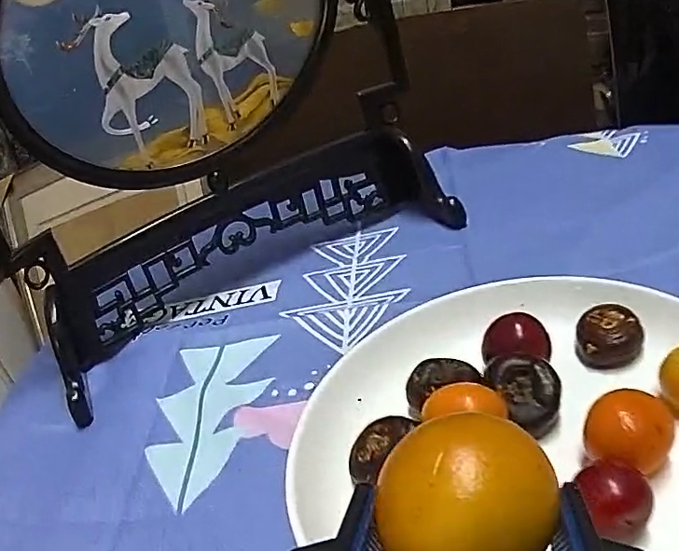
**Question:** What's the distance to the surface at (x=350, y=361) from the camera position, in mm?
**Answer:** 332

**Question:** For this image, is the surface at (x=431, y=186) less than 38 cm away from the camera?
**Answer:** no

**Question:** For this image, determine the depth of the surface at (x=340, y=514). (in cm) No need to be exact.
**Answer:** 26

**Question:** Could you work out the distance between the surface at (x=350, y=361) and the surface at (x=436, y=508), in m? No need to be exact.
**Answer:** 0.24

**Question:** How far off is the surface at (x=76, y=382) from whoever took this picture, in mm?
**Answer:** 434

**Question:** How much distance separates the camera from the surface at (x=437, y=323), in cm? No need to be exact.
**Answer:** 35

